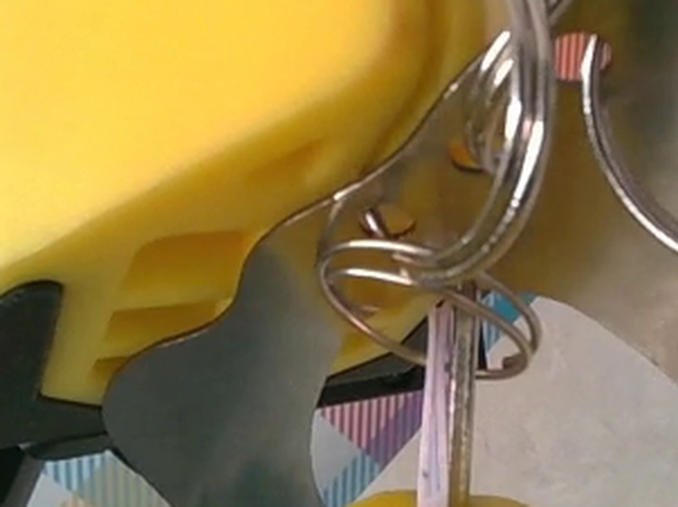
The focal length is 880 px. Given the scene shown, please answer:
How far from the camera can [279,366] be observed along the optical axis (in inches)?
3.56

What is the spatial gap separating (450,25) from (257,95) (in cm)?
1.3

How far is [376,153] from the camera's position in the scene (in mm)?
60

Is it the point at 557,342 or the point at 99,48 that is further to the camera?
the point at 557,342

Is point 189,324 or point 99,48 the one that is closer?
point 99,48

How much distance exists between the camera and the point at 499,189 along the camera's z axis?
0.062 m

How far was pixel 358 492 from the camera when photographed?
2.698 ft

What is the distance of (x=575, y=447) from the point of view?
1.998 ft

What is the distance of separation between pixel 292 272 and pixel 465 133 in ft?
0.070

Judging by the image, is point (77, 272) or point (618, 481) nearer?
point (77, 272)

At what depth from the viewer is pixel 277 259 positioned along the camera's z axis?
7.1 cm

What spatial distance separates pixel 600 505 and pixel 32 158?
0.558m

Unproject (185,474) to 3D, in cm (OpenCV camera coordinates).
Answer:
(-1.8, 2.6, 10.6)

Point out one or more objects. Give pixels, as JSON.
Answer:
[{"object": "keys", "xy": [436, 427]}]

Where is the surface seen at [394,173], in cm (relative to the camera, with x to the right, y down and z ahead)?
(0.4, -0.6, 6.3)

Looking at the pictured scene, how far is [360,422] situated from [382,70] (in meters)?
0.772

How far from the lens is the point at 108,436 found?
9.7cm

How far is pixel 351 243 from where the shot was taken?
6.8cm
